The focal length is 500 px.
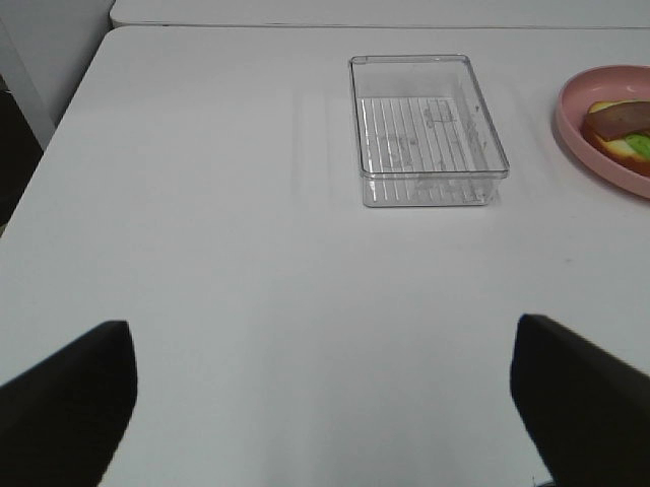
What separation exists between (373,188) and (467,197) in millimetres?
92

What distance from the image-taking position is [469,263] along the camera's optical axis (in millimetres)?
437

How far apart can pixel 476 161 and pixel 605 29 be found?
35.3 cm

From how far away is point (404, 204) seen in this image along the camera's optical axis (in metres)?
0.478

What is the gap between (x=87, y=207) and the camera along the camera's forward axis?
1.551ft

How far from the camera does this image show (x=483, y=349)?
0.384 meters

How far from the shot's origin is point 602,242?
0.454 meters

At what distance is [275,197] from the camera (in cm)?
48.5

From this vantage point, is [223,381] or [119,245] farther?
[119,245]

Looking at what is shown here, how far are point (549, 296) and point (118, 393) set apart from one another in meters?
0.384

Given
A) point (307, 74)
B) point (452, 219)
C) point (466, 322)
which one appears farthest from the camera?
point (307, 74)

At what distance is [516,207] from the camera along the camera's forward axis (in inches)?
18.91

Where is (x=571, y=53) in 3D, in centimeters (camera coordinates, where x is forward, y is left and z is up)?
(65.6, -32.2, 21.8)

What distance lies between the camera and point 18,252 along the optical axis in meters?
0.438

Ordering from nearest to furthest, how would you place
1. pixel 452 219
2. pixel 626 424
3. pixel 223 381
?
pixel 626 424
pixel 223 381
pixel 452 219

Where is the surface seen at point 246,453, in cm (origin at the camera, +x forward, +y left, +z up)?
(33.4, 5.1, -15.3)

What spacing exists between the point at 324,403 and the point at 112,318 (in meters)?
0.180

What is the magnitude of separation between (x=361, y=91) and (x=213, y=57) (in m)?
0.199

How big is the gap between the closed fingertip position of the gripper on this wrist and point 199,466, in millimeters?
256

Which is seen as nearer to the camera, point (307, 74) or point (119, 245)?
point (119, 245)

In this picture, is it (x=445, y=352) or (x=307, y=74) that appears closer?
(x=445, y=352)

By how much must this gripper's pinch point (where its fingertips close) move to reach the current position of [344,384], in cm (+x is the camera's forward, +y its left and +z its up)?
(24.4, -1.6, -8.7)

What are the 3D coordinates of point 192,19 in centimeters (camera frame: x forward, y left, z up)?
(69.7, 18.0, 27.8)

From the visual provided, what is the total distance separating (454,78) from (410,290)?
10.93 inches

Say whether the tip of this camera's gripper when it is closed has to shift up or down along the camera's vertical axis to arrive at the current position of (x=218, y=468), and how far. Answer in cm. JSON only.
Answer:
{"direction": "down", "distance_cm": 12.8}

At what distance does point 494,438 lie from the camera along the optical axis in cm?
34.1

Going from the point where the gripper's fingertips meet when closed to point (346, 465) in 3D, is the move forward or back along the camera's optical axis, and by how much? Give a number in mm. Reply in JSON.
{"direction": "forward", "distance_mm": 208}
